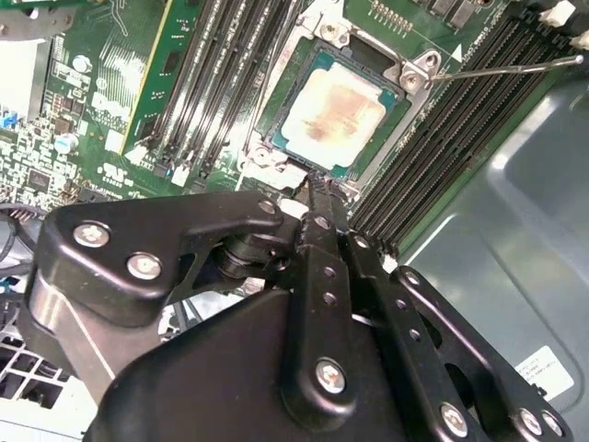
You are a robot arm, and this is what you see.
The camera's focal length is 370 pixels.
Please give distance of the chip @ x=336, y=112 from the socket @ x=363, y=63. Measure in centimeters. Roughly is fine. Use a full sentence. A straight line from the chip @ x=336, y=112 to the socket @ x=363, y=63 would be 3 cm long.
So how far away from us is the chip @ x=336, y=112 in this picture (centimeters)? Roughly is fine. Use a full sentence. The camera sees the chip @ x=336, y=112 at a depth of 18 cm.
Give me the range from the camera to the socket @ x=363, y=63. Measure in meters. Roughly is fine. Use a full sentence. Measured from the camera, the socket @ x=363, y=63 is 0.18 m away.
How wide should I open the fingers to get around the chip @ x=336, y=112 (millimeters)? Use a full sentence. The chip @ x=336, y=112 has a width of 43 mm.
